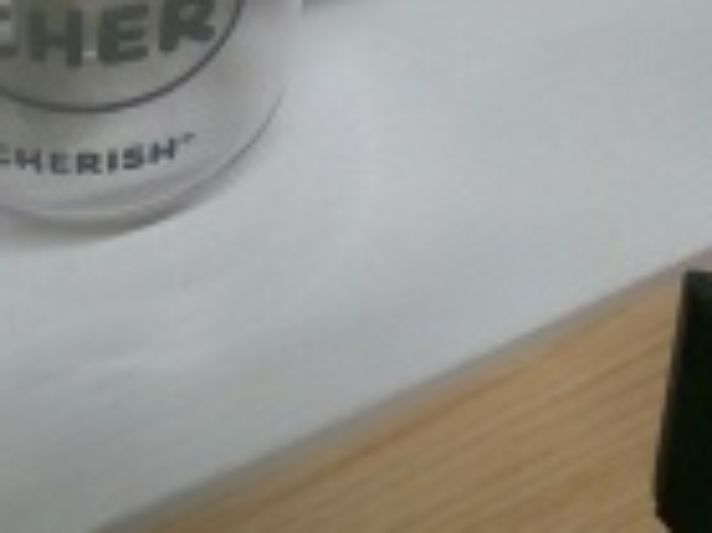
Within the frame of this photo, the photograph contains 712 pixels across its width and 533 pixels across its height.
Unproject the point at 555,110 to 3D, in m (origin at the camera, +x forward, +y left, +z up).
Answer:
(0.215, -0.036, 0.029)

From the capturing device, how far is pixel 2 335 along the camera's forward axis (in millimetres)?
166

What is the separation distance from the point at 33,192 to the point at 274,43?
4.2 centimetres

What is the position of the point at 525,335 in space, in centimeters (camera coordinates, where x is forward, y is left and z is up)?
(18.5, -2.6, -1.1)

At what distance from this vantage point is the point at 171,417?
0.536ft

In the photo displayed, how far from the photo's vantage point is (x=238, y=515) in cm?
17.3

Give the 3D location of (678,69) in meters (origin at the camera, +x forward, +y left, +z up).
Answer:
(0.228, -0.062, 0.038)

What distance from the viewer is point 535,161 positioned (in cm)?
20.7

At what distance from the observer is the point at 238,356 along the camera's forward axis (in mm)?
172

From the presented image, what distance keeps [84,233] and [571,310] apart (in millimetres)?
81

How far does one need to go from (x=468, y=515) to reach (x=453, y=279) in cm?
3.8

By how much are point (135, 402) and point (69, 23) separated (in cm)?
5.8

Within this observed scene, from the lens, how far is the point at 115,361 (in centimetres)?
16.7

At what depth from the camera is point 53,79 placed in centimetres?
14.2

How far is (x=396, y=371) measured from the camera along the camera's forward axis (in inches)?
6.91

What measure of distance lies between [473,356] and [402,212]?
30 millimetres

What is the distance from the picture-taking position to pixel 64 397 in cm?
16.2

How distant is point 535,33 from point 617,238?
0.165ft
